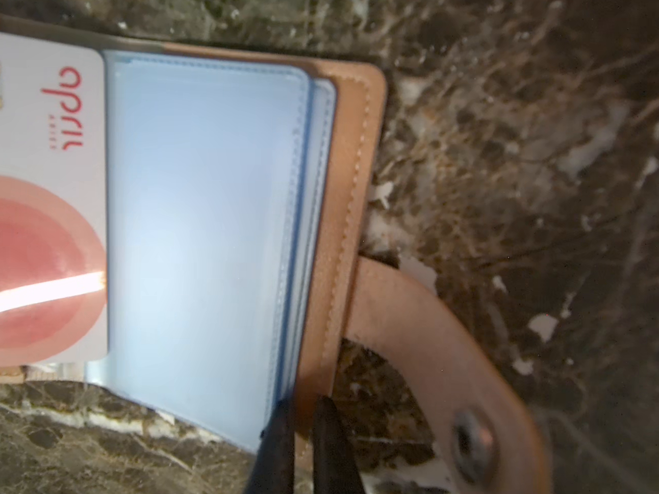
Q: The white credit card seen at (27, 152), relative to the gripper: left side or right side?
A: Left.
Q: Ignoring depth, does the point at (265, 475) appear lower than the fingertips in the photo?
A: Yes.
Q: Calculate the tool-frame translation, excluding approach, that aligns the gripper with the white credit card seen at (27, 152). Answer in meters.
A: 0.069 m to the left, then 0.063 m up.
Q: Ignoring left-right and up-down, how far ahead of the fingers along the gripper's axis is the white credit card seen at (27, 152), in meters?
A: About 0.020 m.
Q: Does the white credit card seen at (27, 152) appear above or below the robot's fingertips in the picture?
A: Above.
